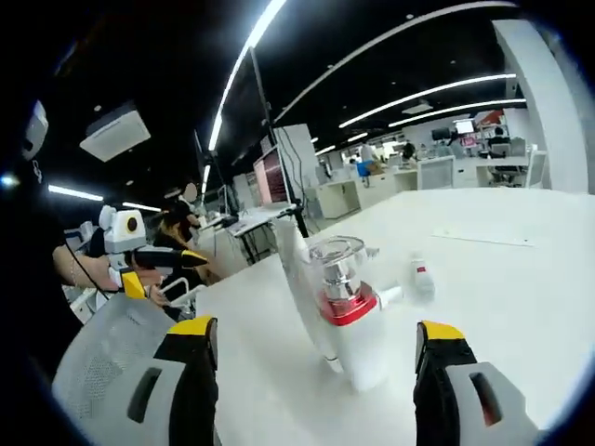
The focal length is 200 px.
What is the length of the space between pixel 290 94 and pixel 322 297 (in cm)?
413.7

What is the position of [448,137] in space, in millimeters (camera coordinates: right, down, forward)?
(3820, -2631, 3927)

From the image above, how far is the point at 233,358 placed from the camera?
0.253 metres

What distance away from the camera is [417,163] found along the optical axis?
4.727ft

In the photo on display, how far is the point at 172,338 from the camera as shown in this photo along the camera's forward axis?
72 mm

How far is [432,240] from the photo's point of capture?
42.1cm

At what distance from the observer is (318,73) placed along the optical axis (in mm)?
2598

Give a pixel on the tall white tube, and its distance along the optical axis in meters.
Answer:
(302, 279), 0.155 meters

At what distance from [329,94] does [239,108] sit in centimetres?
372.5

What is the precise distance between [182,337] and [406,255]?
17.03 inches

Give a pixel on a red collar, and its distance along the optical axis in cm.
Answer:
(346, 295), 12.3 cm

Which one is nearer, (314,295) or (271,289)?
(314,295)

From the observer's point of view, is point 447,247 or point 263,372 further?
point 447,247

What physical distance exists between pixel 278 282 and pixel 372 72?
3.963m

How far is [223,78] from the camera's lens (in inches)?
76.77

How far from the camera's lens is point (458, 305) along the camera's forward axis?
0.692 ft

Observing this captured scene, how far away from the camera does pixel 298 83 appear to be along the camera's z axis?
2.817 meters

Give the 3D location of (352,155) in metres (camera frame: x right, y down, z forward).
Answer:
(1.241, -2.205, 5.232)
